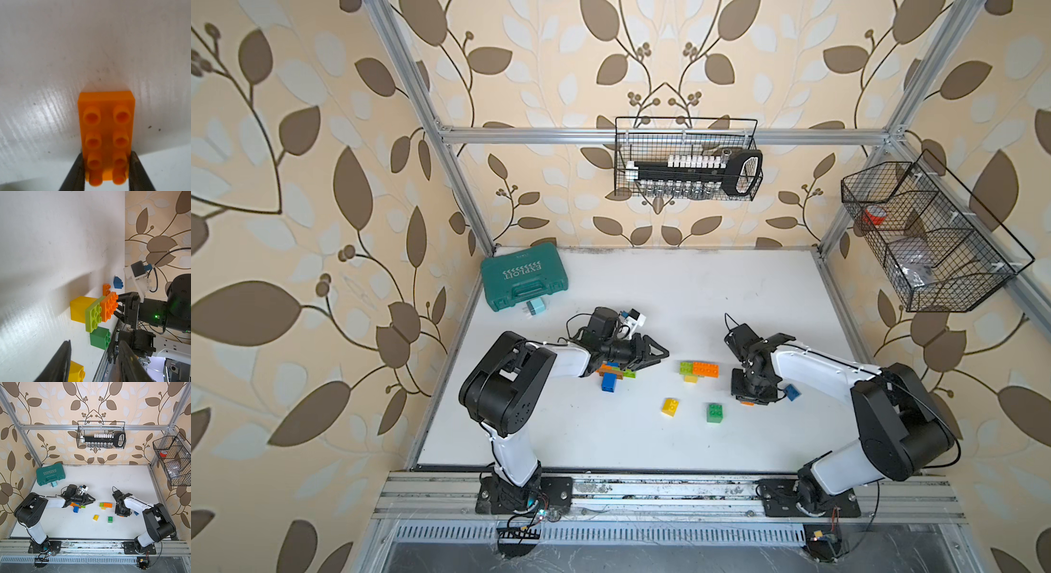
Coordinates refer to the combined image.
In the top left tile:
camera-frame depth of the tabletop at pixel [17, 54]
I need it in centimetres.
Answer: Around 7.0 cm.
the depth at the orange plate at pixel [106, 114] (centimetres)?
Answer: 7.6 cm or so.
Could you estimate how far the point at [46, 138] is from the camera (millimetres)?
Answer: 95 mm or so.
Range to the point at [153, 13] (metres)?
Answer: About 0.064 m from the camera.
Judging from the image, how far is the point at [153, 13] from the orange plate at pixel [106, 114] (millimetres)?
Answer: Somewhere around 57 mm.
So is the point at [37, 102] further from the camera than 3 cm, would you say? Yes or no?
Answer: yes
